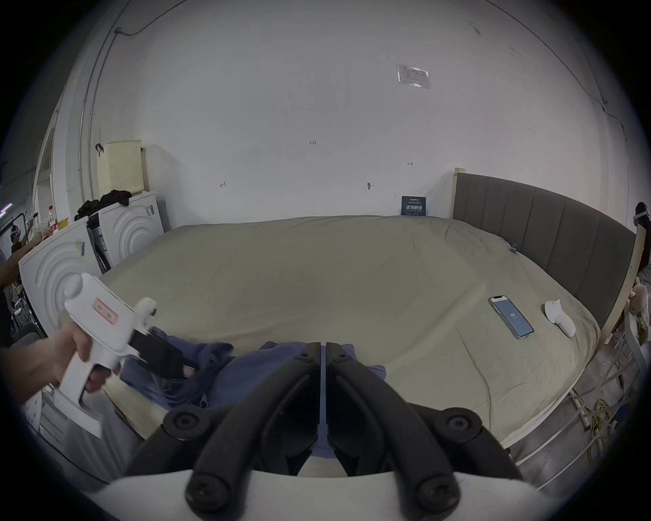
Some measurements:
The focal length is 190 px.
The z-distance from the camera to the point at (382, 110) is 90.5 centimeters.
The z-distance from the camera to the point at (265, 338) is 32.8 centimeters.
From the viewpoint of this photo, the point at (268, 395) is 5.7 centimeters away.
